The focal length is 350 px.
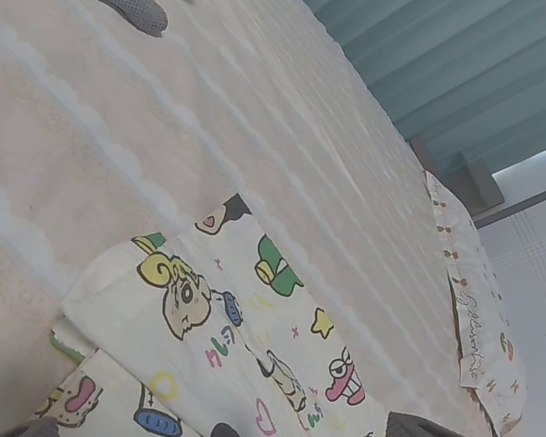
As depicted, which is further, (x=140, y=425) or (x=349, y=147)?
(x=349, y=147)

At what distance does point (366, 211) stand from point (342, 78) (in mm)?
499

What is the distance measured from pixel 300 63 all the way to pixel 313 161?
0.275 meters

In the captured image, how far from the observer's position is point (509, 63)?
129.5 centimetres

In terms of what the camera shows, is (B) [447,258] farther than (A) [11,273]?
Yes

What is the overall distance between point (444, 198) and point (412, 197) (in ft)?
0.858

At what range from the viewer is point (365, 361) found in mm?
318

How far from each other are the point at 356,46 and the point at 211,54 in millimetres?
1233

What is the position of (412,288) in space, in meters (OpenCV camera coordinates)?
(0.230, 0.111, 0.553)

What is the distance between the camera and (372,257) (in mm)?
449

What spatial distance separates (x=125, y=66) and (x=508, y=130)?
176.8cm

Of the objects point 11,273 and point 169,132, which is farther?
point 169,132

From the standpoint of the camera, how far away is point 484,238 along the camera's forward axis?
52.41 inches

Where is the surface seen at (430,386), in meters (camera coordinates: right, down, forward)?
(0.233, 0.234, 0.453)

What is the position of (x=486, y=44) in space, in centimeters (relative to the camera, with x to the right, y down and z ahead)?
(88.2, -71.3, 126.7)

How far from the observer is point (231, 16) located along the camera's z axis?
1.437 feet

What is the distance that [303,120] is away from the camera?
458mm

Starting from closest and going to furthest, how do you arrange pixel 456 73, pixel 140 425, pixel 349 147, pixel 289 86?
pixel 140 425 < pixel 289 86 < pixel 349 147 < pixel 456 73

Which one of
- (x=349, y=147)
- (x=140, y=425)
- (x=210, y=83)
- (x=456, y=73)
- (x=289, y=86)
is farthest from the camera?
(x=456, y=73)

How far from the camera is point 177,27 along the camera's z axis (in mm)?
313

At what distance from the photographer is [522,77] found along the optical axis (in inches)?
51.81

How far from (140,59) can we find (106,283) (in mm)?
188

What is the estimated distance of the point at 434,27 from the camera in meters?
1.268
